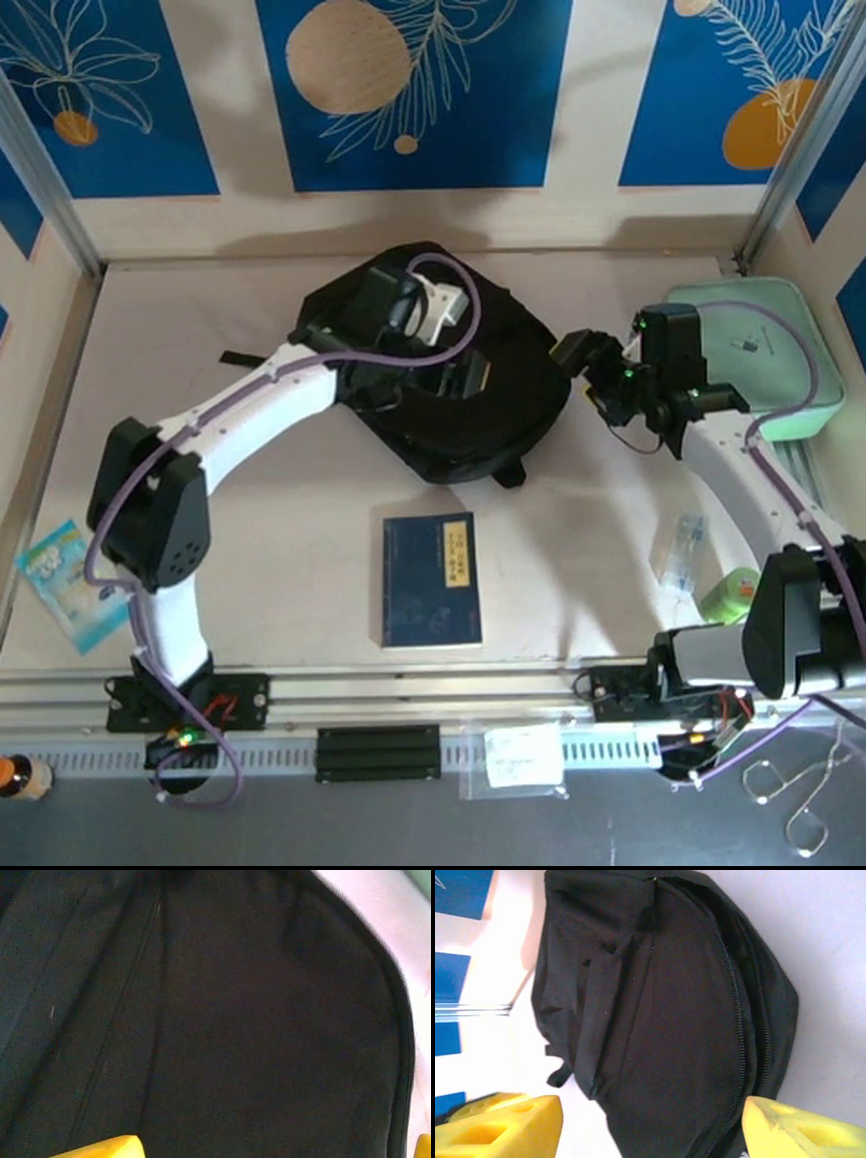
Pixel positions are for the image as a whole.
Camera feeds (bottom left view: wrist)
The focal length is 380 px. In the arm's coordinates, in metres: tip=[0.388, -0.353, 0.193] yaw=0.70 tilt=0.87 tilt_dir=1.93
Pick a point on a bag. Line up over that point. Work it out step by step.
Bag: pixel (253, 1025)
Spot straight below the gripper: (196, 1155)
Error right in the image ≈ 0.029 m
Error up in the image ≈ 0.073 m
Image right, in the arm's axes = (cos(yaw), sin(yaw)) = (cos(0.70), sin(0.70)) = (0.765, 0.644)
Image up, in the arm's axes = (-sin(yaw), cos(yaw)) = (-0.644, 0.765)
Move = error right × image right + error up × image up = 0.029 × (0.765, 0.644) + 0.073 × (-0.644, 0.765) = (-0.025, 0.075) m
Target = tip + move = (0.388, -0.353) + (-0.025, 0.075) = (0.363, -0.278) m
Length of the move = √((-0.025)² + 0.075²) = 0.079 m
Already lined up (within 0.02 m)? 0.079 ≥ 0.02, so no
